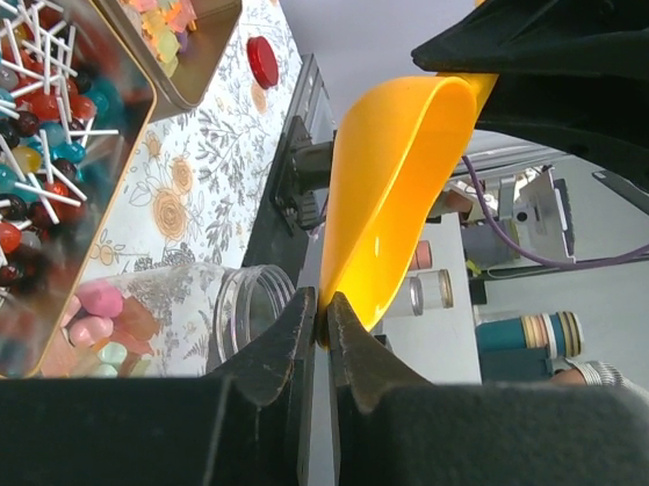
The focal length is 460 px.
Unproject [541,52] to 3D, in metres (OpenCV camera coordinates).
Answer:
(0.088, -0.077, 0.182)

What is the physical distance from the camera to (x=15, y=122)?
0.226 meters

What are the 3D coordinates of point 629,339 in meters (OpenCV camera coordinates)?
(1.820, 0.574, 2.685)

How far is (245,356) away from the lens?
0.089 metres

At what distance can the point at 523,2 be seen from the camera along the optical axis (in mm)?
200

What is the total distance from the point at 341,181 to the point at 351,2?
687 millimetres

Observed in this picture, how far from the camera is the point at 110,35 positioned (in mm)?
256

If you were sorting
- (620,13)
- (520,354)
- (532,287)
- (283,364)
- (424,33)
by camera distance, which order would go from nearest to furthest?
1. (283,364)
2. (620,13)
3. (424,33)
4. (520,354)
5. (532,287)

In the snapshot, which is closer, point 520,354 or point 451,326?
point 451,326

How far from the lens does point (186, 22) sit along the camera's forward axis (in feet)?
1.311

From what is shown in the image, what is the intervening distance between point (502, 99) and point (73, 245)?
21.8cm

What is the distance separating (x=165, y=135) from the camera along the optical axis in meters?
0.369

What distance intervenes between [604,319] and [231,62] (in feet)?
9.986

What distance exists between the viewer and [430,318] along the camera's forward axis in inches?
79.47

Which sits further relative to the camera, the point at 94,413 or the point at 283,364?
the point at 283,364

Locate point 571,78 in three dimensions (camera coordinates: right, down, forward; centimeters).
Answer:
(11.9, -7.9, 21.6)

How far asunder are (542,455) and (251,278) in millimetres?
183

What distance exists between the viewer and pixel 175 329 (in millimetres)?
206

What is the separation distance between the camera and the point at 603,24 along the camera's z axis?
187 mm

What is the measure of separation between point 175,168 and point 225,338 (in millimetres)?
229

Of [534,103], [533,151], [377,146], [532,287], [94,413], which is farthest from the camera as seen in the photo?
[532,287]

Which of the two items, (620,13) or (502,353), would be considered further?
(502,353)

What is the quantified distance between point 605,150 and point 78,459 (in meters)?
0.234
